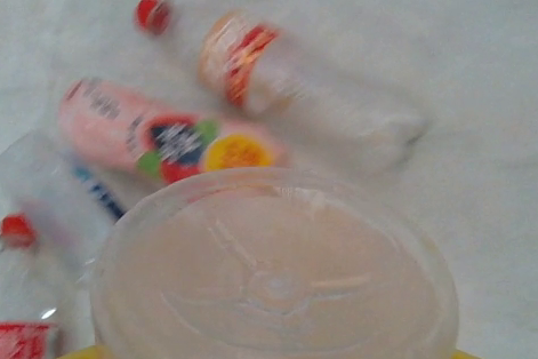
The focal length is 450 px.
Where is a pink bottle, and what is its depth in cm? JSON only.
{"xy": [118, 129], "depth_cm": 30.9}
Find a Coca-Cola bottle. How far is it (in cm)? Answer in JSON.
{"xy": [8, 333], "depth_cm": 29.2}
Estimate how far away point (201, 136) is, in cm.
28.8
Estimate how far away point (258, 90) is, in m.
0.312
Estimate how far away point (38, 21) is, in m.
0.432
